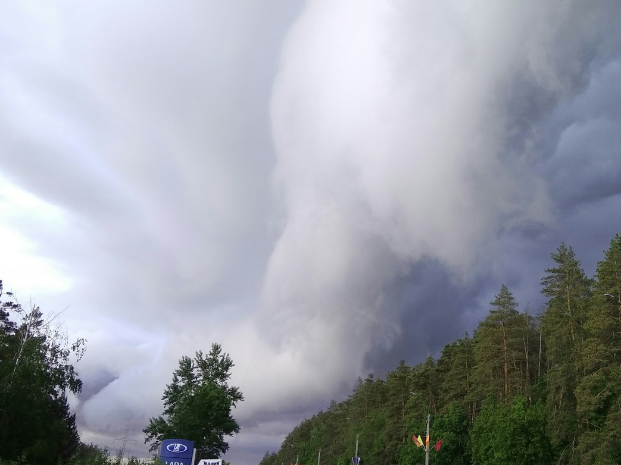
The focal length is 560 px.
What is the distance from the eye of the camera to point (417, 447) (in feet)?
217

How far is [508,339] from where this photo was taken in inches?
2199

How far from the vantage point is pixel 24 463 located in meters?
36.8

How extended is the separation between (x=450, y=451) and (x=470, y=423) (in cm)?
525

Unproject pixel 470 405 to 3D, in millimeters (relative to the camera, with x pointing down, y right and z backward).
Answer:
(21426, 19817, -68438)

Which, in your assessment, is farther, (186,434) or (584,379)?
(186,434)

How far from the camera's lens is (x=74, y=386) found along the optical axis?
55148mm

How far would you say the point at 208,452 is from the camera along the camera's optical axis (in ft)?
192

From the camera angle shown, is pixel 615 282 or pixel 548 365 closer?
pixel 615 282

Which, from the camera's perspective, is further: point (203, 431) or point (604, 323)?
point (203, 431)

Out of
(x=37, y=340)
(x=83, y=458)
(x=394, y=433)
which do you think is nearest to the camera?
(x=83, y=458)

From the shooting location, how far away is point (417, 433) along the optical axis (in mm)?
68459

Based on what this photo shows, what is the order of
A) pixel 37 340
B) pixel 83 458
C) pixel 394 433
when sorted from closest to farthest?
pixel 83 458, pixel 37 340, pixel 394 433

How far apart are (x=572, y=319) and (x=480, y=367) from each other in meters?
13.7

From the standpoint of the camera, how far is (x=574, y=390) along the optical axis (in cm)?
4053

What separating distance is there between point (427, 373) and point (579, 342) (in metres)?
35.9

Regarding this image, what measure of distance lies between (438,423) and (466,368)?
8382mm

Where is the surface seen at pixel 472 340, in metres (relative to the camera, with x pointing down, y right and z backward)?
(13.98, 20.99, -71.46)

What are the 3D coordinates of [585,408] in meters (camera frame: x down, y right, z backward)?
(12.35, 19.24, -38.00)

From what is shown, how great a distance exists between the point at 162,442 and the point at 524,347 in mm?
40649

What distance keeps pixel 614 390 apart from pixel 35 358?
149ft

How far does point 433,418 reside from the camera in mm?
66519

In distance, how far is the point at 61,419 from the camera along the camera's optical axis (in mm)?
55260
